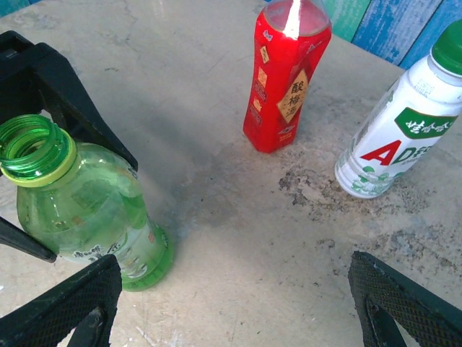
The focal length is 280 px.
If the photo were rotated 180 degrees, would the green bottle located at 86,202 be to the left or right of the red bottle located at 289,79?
right
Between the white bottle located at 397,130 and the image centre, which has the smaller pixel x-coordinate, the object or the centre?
the centre
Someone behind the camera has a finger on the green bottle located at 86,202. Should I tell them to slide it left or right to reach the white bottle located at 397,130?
right
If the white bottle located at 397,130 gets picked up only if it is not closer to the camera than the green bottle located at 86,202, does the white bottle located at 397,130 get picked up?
yes
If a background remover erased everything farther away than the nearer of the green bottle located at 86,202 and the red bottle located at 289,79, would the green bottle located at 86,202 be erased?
no
